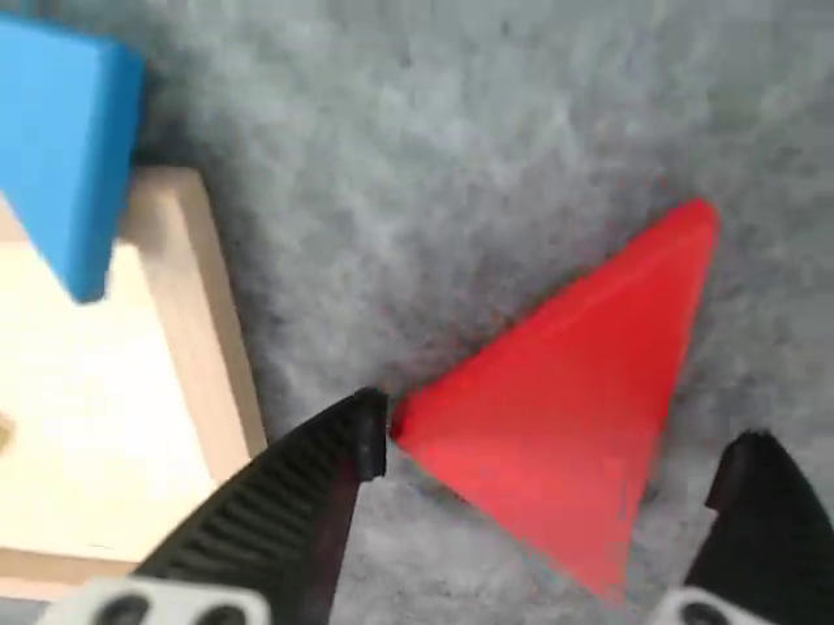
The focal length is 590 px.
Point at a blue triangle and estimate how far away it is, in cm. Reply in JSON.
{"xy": [64, 137], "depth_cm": 8.1}
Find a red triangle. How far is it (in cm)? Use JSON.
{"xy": [575, 402], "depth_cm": 10.4}
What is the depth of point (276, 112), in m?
0.089
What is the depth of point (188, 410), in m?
0.117
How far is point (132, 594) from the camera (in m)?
0.072
